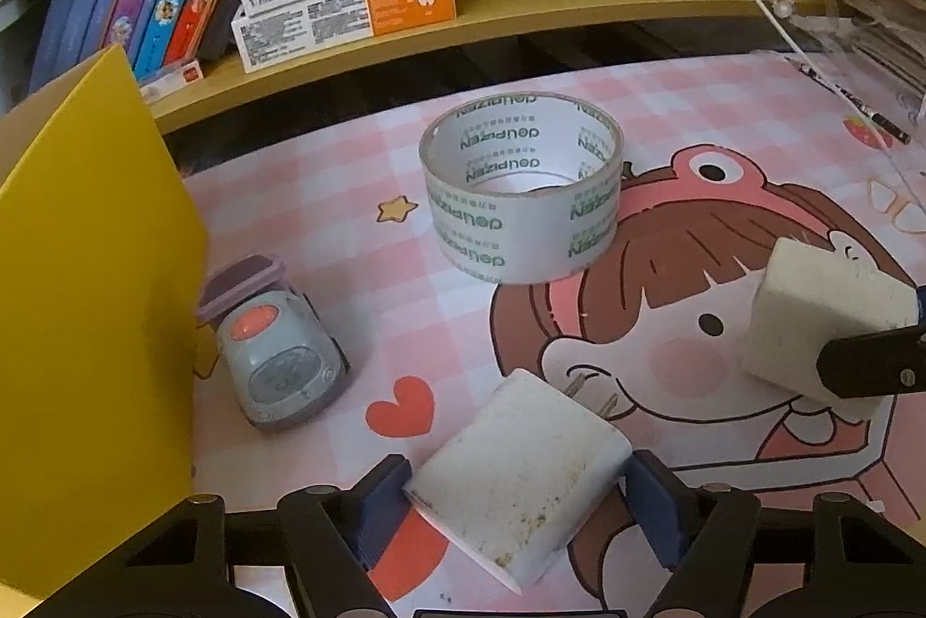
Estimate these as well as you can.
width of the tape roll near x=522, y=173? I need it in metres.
Close to 0.073 metres.
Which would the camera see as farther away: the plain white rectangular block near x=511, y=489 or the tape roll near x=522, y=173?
That's the tape roll.
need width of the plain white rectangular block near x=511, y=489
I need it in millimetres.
Roughly 40 millimetres.
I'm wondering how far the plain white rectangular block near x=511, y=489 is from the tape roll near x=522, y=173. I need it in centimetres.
Best guess: 17.7 centimetres.
